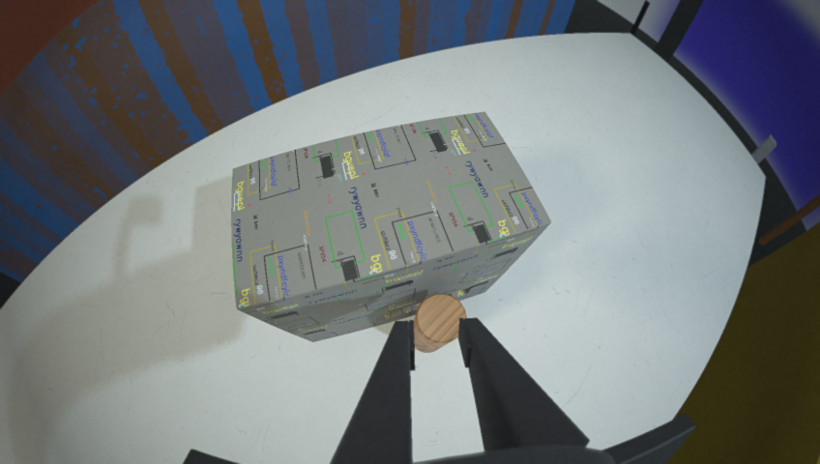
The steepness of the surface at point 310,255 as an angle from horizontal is 0 deg.
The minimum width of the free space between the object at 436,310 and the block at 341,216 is 6mm.
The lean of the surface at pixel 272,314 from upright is 0 deg.
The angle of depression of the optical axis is 63 deg.
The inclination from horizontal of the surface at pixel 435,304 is 0 deg.
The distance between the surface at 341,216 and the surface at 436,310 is 71mm.
